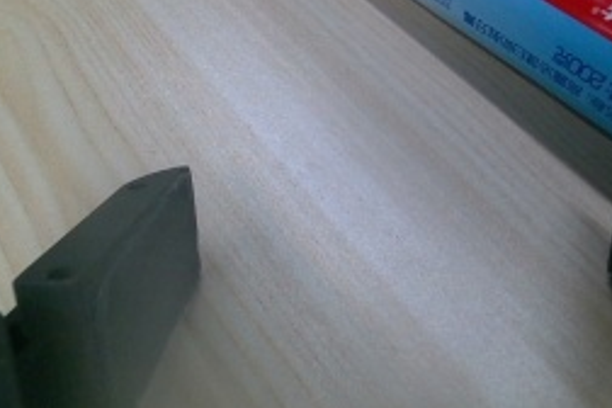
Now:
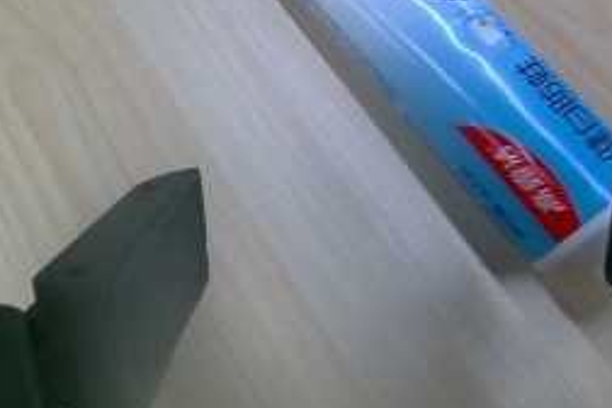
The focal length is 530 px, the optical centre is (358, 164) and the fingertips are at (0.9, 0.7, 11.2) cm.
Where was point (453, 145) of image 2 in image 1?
[541, 23]
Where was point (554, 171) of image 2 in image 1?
out of view
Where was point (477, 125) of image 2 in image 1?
out of view
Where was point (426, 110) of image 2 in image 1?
out of view
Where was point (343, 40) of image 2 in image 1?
out of view
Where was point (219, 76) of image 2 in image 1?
[229, 16]
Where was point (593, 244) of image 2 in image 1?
out of view
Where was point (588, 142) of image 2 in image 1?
out of view
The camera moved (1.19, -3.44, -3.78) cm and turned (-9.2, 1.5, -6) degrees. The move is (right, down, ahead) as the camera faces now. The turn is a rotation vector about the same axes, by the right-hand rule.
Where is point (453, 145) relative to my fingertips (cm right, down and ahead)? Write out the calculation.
Match in image 1: (541, 23)
Lens distortion: small
Corrected for the turn = (541, 23) rotated by (9.2, -1.5, 6) degrees = (554, -50)
Disparity in y = -50 − 145 = -195 px
Pixels from centre = -50 − 164 = -214 px
Depth = (focal length × move down − pixels from centre × move ahead) ÷ disparity = (530 × (-3.44) − (-214) × (-3.78)) ÷ (-195) = (-1823.2 − 808.92) ÷ (-195) = -2632.12 ÷ (-195) = 13.5 cm
Right of the camera = (x − centre x) × depth ÷ focal length = (453 − 358) × 13.5 ÷ 530 = 2.4 cm
Down from the camera = (y − centre y) × depth ÷ focal length = (145 − 164) × 13.5 ÷ 530 = -0.5 cm
Offset = (right, down, depth) − fingertips = (2.4, -0.5, 13.5) − (0.9, 0.7, 11.2) = (1.5, -1.2, 2.3) cm
Would the fingertips close on that exact spot? no
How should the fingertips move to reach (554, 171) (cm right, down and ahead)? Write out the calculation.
Match in image 1: out of view, so can't triangulate
Estimated depth ≈ 12.2 cm
Right of the camera = (x − centre x) × depth ÷ focal length = (554 − 358) × 12.2 ÷ 530 = 4.5 cm
Down from the camera = (y − centre y) × depth ÷ focal length = (171 − 164) × 12.2 ÷ 530 = 0.2 cm
Offset = (right, down, depth) − fingertips = (4.5, 0.2, 12.2) − (0.9, 0.7, 11.2) = (3.6, -0.5, 1.0) cm
Would the fingertips close on that exact spot? maybe
